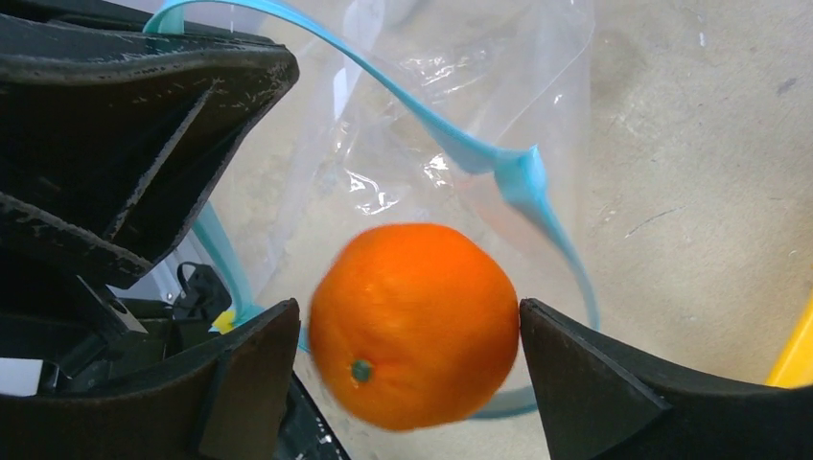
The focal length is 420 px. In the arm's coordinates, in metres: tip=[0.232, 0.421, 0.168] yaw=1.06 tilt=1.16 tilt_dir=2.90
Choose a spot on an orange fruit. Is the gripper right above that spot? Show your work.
Orange fruit: at (413, 328)
Spot straight below the gripper: (408, 309)
Gap right in the picture ≈ 0.016 m
Gap up in the picture ≈ -0.008 m
Picture right, in the arm's axes = (cos(yaw), sin(yaw)) = (cos(1.06), sin(1.06)) = (0.489, 0.872)
Picture up, in the arm's axes = (-sin(yaw), cos(yaw)) = (-0.872, 0.489)
Move = gap right · picture right + gap up · picture up = 0.016 · (0.489, 0.872) + (-0.008) · (-0.872, 0.489) = (0.015, 0.010) m
Target = tip + move = (0.232, 0.421) + (0.015, 0.010) = (0.247, 0.431) m
Distance to move = √(0.015² + 0.010²) = 0.018 m
Lined up (within 0.02 m)? 0.018 < 0.02, so yes
